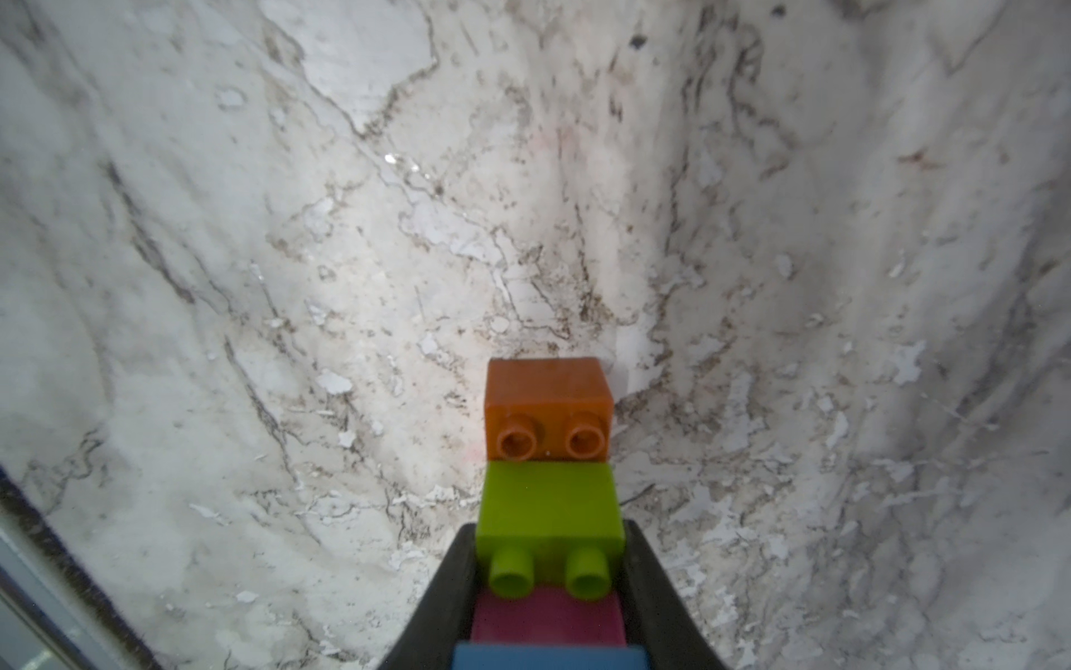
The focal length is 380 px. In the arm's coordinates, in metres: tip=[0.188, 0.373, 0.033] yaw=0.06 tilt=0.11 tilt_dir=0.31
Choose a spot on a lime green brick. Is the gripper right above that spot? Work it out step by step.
Lime green brick: at (548, 526)
Going straight down, the gripper lands at: (531, 459)
Error right in the picture ≈ 0.000 m
Error up in the picture ≈ 0.023 m, after correcting for the viewing angle (in raw pixels, the point is below the landing spot)
Picture right, in the arm's axes = (cos(yaw), sin(yaw)) = (cos(0.06), sin(0.06)) = (0.998, 0.060)
Picture up, in the arm's axes = (-sin(yaw), cos(yaw)) = (-0.060, 0.998)
Move = error right × picture right + error up × picture up = 0.000 × (0.998, 0.060) + 0.023 × (-0.060, 0.998) = (-0.001, 0.023) m
New position = tip + move = (0.188, 0.373) + (-0.001, 0.023) = (0.187, 0.396) m
Distance to move = √((-0.001)² + 0.023²) = 0.023 m
Lined up (within 0.02 m)? 0.023 ≥ 0.02, so no
